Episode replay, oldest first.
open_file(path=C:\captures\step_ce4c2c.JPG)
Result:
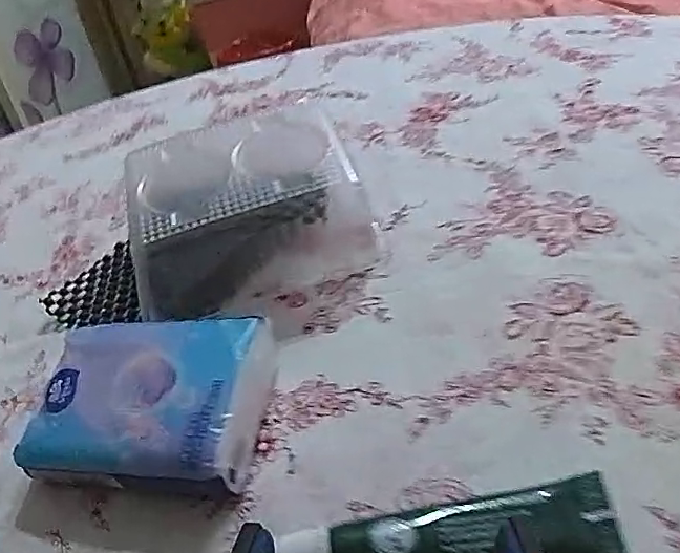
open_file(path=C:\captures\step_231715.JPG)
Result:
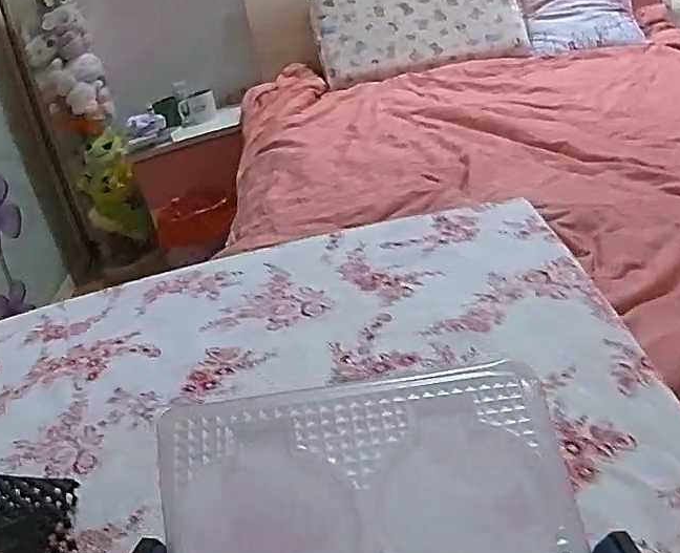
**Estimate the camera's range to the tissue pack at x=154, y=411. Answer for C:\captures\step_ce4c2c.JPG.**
6.4 inches

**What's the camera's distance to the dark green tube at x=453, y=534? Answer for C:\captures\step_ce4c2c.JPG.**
5.1 inches

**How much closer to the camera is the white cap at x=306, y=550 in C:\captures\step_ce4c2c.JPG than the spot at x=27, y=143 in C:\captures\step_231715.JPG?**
79.2 inches

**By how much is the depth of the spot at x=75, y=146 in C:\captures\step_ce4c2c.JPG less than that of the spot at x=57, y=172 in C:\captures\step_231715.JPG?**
74.2 inches

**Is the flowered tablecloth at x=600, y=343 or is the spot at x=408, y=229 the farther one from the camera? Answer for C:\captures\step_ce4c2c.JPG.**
the spot at x=408, y=229

